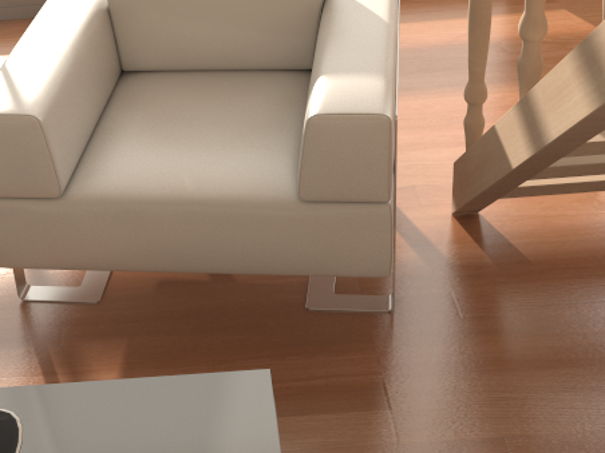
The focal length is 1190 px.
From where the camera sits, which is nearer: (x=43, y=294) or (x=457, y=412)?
(x=457, y=412)

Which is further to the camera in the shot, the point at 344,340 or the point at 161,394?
the point at 344,340

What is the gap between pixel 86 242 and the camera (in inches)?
100

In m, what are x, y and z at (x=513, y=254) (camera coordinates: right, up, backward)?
(0.51, -0.07, -2.96)

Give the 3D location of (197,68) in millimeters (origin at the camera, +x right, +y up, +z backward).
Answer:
(-265, 398, -2982)

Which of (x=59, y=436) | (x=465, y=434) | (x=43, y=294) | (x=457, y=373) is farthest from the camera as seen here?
(x=43, y=294)

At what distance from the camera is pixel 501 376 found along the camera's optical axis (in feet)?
8.42

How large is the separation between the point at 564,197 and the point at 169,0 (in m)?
1.14

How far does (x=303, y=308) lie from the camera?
2.79 m

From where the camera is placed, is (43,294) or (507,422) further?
(43,294)

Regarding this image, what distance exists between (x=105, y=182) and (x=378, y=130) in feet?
1.99

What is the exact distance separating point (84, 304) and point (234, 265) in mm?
471

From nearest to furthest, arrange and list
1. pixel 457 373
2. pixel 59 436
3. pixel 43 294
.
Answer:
pixel 59 436 < pixel 457 373 < pixel 43 294

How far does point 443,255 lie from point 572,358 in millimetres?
465

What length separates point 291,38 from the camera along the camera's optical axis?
292cm

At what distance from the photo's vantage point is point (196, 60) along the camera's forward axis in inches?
117

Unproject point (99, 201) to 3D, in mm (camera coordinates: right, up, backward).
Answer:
(-432, 54, -2505)

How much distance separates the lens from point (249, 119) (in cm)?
273

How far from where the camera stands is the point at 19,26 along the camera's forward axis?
4.35 meters

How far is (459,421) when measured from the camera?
244 cm

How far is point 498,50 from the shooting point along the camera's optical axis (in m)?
3.99

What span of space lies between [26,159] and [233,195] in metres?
0.44

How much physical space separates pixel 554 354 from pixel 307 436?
1.92 feet
